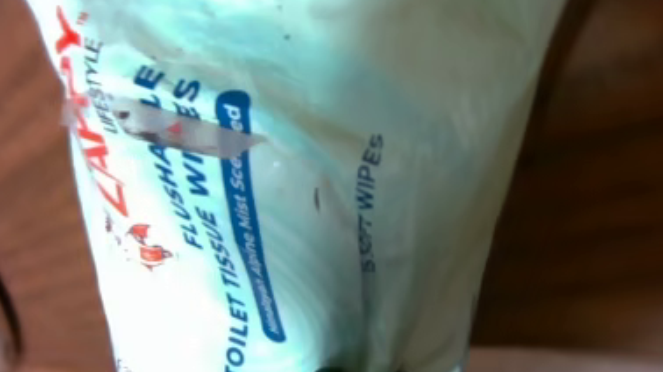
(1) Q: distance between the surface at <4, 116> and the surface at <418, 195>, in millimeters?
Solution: Approx. 121 millimeters.
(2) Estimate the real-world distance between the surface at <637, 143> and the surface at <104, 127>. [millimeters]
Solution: Approx. 83 millimeters.
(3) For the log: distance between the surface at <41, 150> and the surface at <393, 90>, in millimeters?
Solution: Approx. 108 millimeters.
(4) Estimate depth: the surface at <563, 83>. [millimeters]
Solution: Approx. 76 millimeters.
